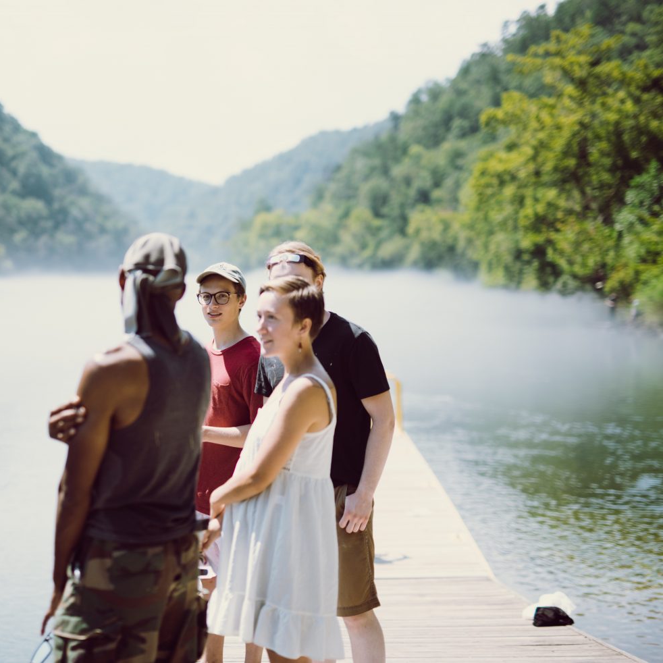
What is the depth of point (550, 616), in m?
4.559
